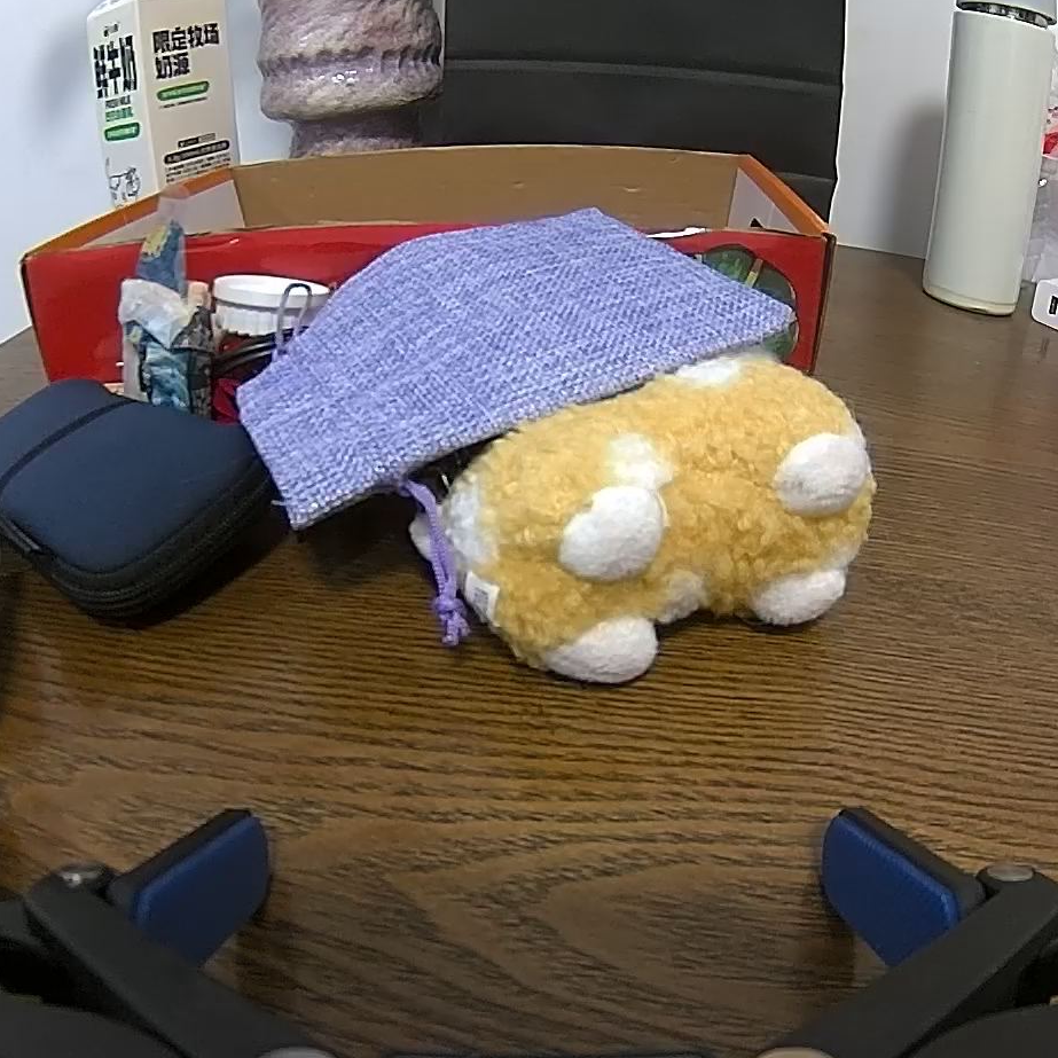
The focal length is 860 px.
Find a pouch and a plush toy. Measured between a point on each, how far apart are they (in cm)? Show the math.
Pouch: at (498, 345), depth ≈ 20.9 cm
Plush toy: at (684, 512), depth ≈ 17.7 cm
Difference across the image ≈ 6.3 cm
Depth difference = 20.9 − 17.7 = 3.2 cm
Distance = √(difference across the image² + depth difference²) = √(6.3² + 3.2²) = 7.1 cm
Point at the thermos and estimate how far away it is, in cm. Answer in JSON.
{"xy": [992, 125], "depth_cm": 39.1}
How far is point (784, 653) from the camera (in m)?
0.207
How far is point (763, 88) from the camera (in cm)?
44.1
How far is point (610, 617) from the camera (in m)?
0.183
